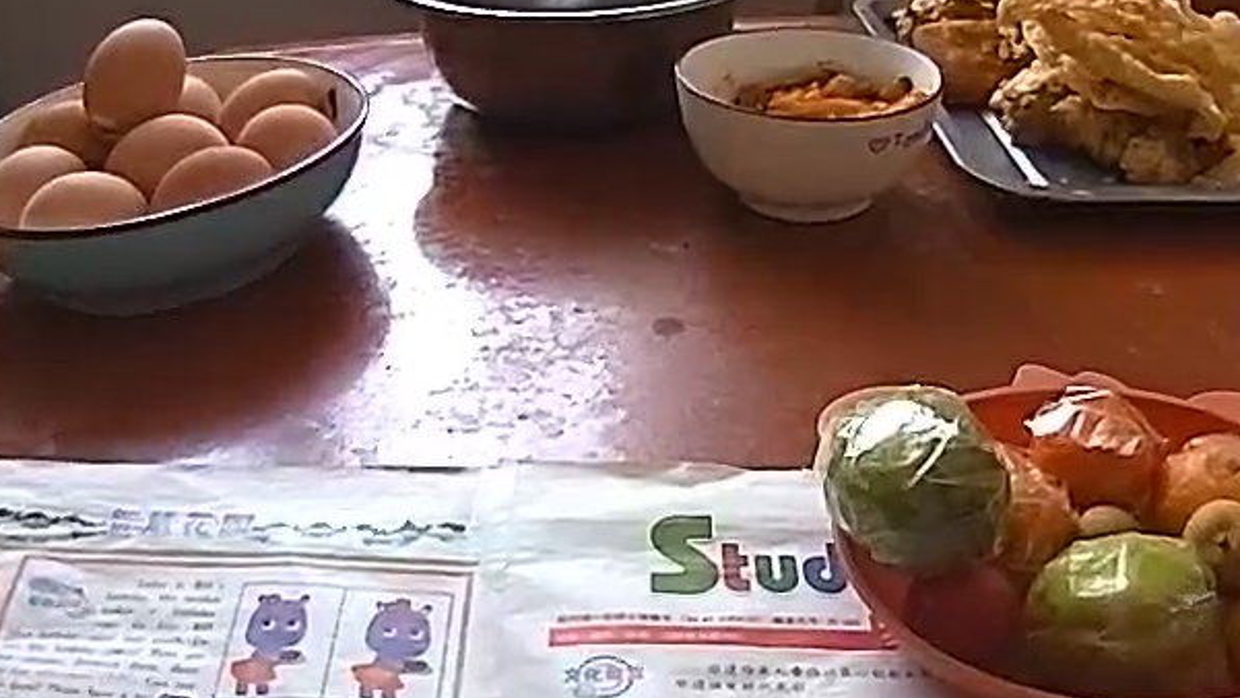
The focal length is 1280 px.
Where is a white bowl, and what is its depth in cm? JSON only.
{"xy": [807, 172], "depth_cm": 51.1}
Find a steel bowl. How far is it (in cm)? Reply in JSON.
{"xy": [566, 23], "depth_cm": 55.6}
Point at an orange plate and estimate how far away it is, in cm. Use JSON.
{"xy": [1185, 416], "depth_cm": 38.5}
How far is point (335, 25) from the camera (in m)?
1.29
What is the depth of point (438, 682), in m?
0.31
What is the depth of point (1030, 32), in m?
0.63
